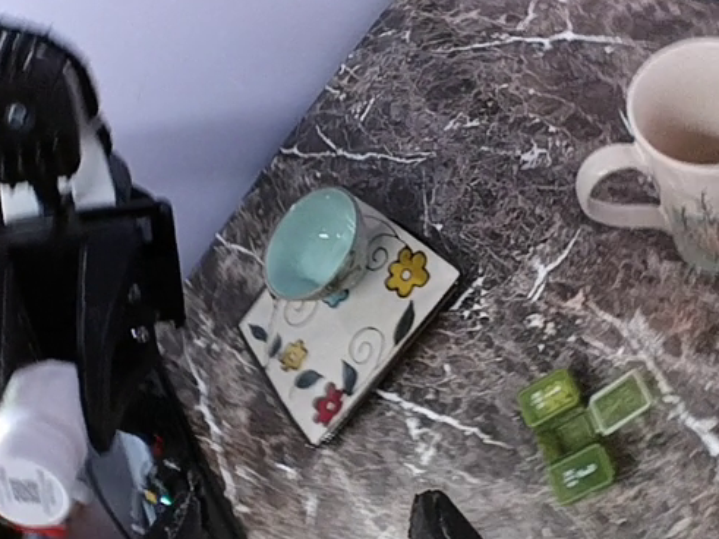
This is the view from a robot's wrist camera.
**Would the fingers be to the left of the white bottle in this picture?
(1) Yes
(2) No**
2

**Is the flower-printed tile placed to the left of the hand?
(1) Yes
(2) No**
2

**In terms of distance from the camera, is the white bottle closer or farther than the flower-printed tile?
(1) farther
(2) closer**
2

